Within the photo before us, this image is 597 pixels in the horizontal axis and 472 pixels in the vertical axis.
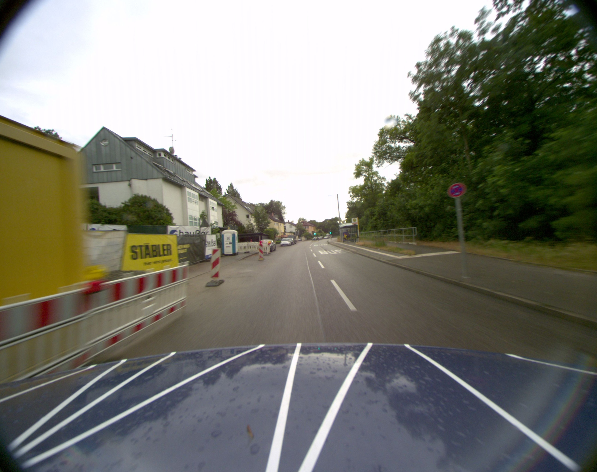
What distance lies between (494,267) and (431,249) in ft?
22.6

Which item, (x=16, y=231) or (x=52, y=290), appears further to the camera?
(x=52, y=290)

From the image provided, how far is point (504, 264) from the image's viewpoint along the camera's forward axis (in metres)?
7.98

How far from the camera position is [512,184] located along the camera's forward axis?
9.29 metres

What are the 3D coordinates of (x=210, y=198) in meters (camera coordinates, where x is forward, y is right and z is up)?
(31.72, -13.45, 6.07)

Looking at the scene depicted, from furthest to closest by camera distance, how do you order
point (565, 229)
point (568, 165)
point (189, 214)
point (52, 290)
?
point (189, 214) > point (568, 165) > point (565, 229) > point (52, 290)

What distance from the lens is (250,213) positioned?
52572mm

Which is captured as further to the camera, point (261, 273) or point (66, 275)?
point (261, 273)

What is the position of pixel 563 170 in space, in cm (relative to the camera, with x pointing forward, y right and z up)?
(923, 1164, 297)

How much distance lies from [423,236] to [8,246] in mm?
22020

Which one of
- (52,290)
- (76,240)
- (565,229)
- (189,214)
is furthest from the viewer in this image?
(189,214)

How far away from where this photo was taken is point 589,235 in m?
7.66

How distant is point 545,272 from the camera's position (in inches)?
251

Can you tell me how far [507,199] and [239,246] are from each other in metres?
19.6

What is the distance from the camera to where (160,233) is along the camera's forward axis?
17466mm

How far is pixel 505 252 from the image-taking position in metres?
8.90

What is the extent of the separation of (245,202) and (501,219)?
57.7 meters

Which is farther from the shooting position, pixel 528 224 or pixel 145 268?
pixel 528 224

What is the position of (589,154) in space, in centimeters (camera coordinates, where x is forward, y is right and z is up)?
(733, 1013, 294)

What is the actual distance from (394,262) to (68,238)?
1137 centimetres

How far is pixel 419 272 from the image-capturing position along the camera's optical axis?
26.4ft

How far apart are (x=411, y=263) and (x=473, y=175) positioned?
6.39 m

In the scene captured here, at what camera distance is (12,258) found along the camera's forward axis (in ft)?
7.13
